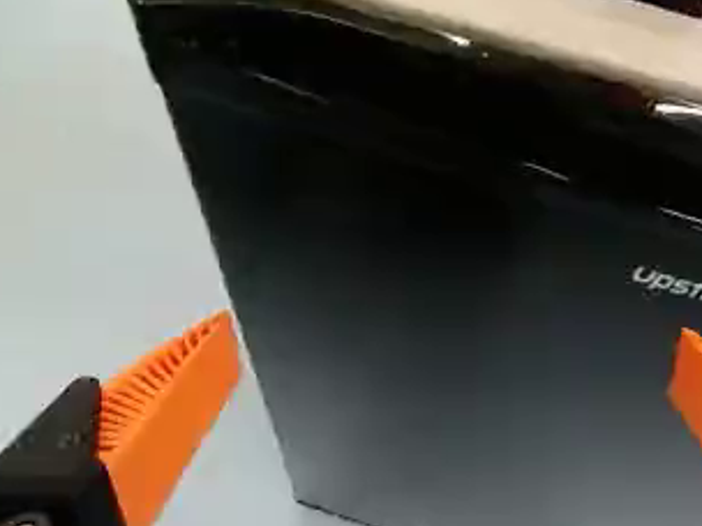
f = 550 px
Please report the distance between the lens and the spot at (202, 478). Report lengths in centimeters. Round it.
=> 88 cm
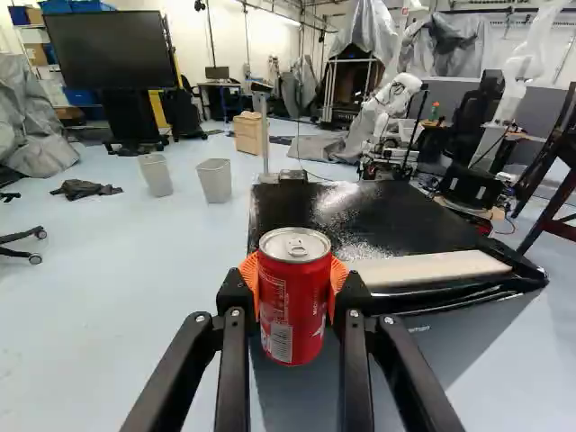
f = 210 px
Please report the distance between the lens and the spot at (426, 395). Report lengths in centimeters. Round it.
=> 9 cm
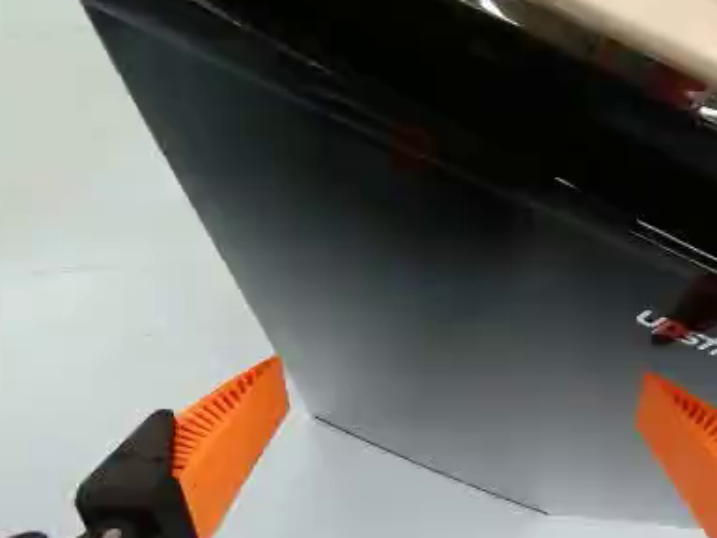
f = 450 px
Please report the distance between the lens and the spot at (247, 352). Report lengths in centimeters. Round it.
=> 88 cm
